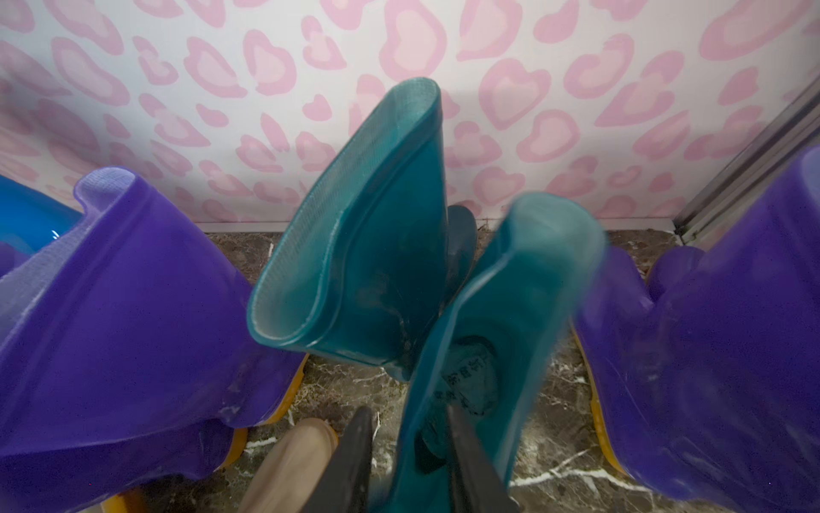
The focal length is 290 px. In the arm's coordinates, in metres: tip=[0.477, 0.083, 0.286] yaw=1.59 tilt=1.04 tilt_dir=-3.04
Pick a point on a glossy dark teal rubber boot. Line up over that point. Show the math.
Glossy dark teal rubber boot: at (365, 271)
Spot straight below the gripper: (408, 421)
Offset right in the picture ≈ -0.031 m
Offset up in the picture ≈ 0.076 m
Picture right, in the arm's axes = (cos(yaw), sin(yaw)) = (cos(1.59), sin(1.59)) = (-0.019, 1.000)
Picture up, in the arm's axes = (-sin(yaw), cos(yaw)) = (-1.000, -0.019)
Move = offset right · picture right + offset up · picture up = -0.031 · (-0.019, 1.000) + 0.076 · (-1.000, -0.019) = (-0.075, -0.032) m
Goal = tip + move = (0.477, 0.083) + (-0.075, -0.032) = (0.402, 0.051) m
Length of the move = √((-0.075)² + (-0.032)²) = 0.082 m
Lined up to begin with (within 0.02 m)? 0.082 ≥ 0.02, so no
